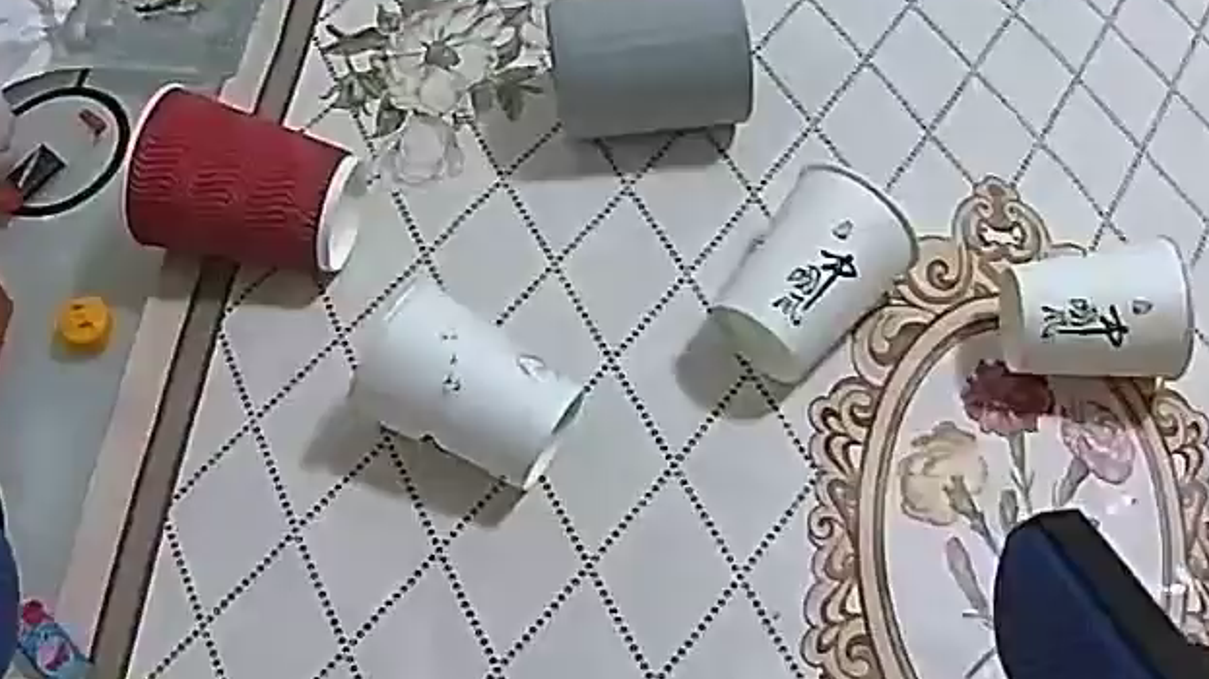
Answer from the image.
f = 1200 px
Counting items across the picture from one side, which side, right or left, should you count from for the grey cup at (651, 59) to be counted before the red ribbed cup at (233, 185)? right
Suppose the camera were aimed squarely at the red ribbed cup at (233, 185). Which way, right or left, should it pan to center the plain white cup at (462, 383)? right
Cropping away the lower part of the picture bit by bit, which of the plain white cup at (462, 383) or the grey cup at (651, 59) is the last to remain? the grey cup
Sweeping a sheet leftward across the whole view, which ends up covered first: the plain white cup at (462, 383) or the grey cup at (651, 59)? the grey cup
